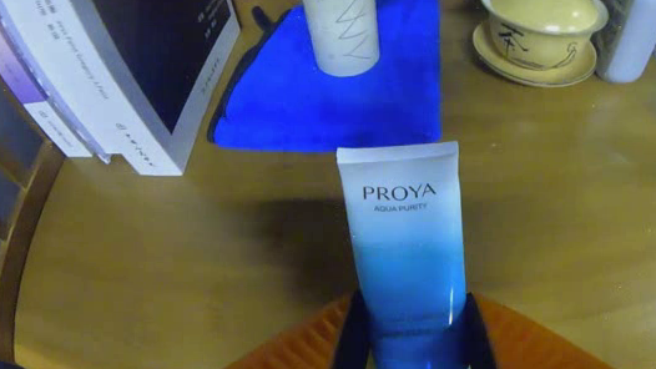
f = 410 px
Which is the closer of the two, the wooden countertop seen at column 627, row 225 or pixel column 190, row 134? The wooden countertop seen at column 627, row 225.
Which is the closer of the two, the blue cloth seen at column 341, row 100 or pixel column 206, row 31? The blue cloth seen at column 341, row 100.
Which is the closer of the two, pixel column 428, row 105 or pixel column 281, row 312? Pixel column 281, row 312.
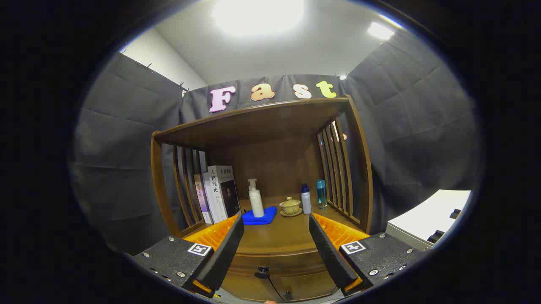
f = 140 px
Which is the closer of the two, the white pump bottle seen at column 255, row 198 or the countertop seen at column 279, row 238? The countertop.
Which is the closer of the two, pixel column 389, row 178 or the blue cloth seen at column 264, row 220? The blue cloth seen at column 264, row 220.
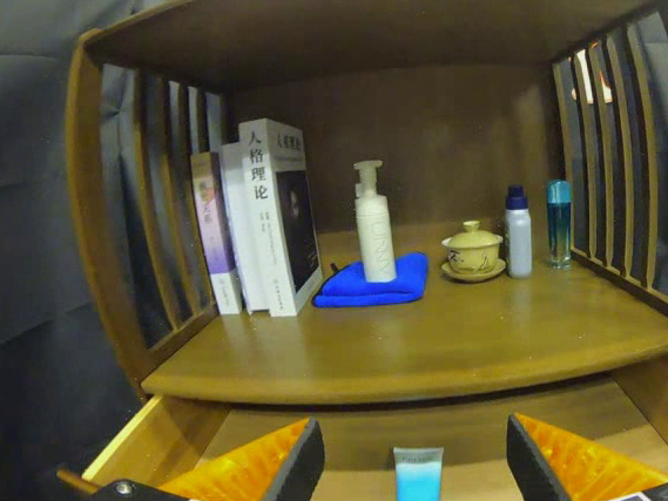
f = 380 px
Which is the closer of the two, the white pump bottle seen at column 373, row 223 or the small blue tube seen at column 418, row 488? The small blue tube.
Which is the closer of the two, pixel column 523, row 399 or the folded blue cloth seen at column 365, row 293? Pixel column 523, row 399.
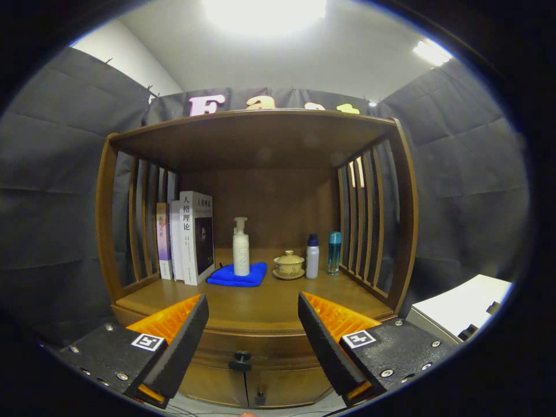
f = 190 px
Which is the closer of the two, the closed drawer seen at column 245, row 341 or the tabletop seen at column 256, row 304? The closed drawer.
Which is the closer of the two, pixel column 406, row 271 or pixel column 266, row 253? Pixel column 406, row 271.
